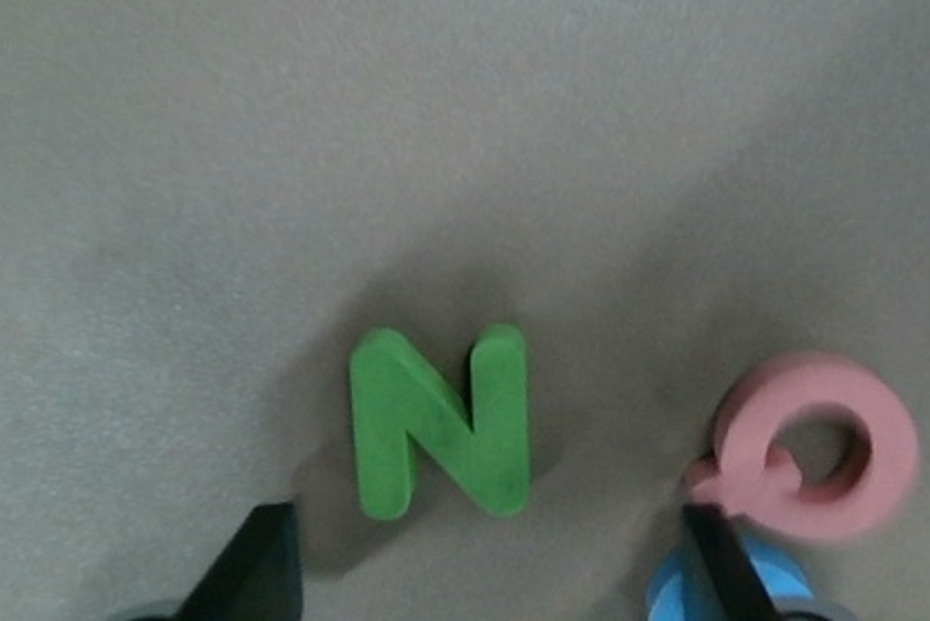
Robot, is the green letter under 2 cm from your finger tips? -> nope
